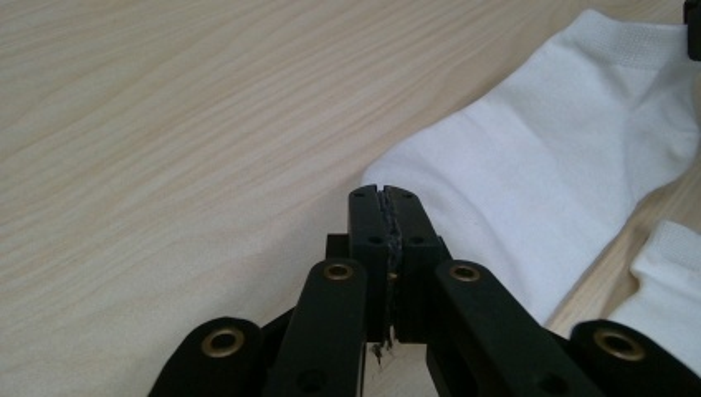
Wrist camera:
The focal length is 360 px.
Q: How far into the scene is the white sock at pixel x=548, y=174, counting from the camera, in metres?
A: Close to 0.164 metres.
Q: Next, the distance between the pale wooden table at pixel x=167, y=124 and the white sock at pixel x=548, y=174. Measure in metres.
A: Looks like 0.177 metres.
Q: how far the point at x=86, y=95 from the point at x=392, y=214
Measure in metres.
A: Best guess: 0.163 metres.
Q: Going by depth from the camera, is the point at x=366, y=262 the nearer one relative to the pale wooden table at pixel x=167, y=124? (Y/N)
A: Y
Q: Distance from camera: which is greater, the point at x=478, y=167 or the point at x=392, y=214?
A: The point at x=478, y=167 is further away.
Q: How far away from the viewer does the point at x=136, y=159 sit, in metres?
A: Approximately 0.155 metres.
